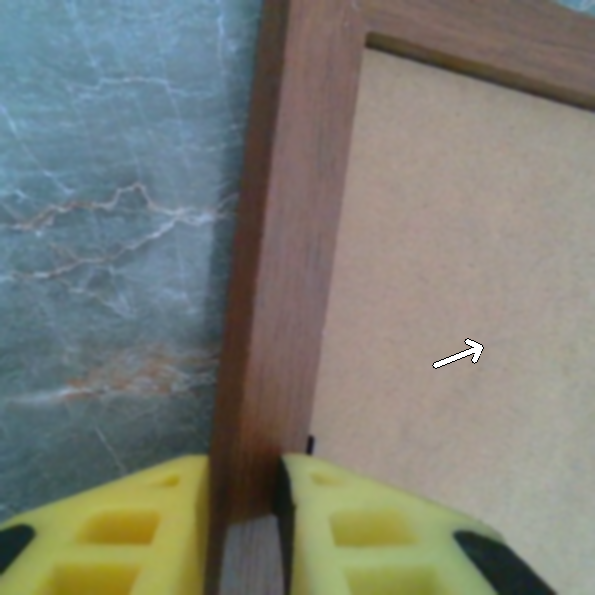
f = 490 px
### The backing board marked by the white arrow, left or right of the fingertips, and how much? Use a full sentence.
The lateral move that lines the hand up with the backing board marked by the white arrow is 2.3 in to the right.

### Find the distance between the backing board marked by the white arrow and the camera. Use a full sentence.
The distance from the camera to the backing board marked by the white arrow is 4.7 in.

